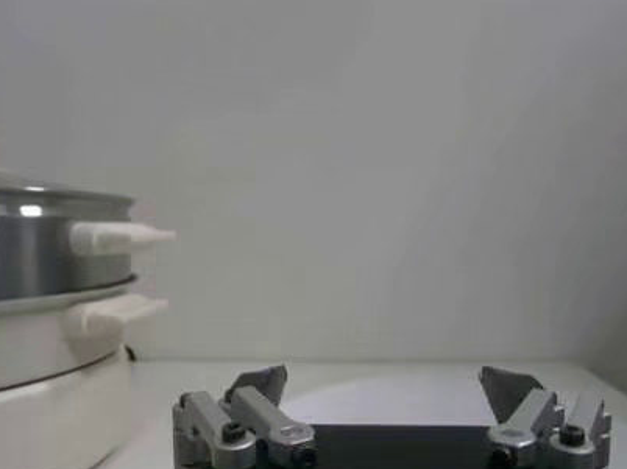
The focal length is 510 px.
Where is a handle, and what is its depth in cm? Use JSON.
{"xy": [97, 318], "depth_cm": 36.2}
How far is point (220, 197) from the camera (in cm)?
71.9
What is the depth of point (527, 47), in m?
0.714
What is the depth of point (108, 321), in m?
0.364
